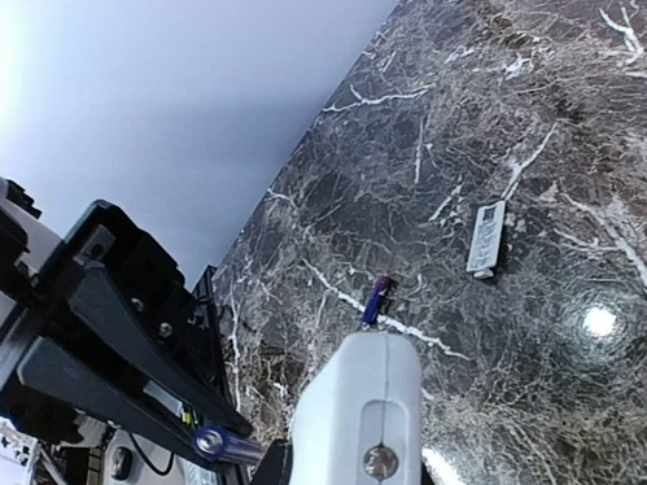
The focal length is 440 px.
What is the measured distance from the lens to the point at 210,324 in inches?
25.66

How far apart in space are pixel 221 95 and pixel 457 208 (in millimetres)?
501

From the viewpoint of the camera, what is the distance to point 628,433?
0.526 feet

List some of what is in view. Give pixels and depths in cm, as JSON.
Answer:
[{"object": "remote", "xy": [355, 427], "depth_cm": 6.2}, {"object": "small white battery cover", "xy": [488, 240], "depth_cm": 28.7}]

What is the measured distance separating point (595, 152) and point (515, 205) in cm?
6.8

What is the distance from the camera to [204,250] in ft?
2.61

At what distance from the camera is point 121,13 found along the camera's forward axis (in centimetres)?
59.9

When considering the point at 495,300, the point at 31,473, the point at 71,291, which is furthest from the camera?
the point at 31,473

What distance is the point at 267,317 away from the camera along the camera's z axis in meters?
0.52

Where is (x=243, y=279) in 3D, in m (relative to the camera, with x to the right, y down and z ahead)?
(-0.118, 0.054, 0.645)

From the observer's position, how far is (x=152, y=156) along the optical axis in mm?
704

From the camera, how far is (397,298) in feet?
1.14

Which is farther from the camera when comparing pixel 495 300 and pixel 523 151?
pixel 523 151

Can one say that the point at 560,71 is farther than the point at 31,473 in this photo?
No

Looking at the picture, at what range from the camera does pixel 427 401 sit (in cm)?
27.4

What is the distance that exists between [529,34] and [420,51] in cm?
18.9

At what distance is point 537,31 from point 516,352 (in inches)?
11.56

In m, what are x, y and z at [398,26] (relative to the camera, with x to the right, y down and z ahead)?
(0.115, -0.334, 0.626)
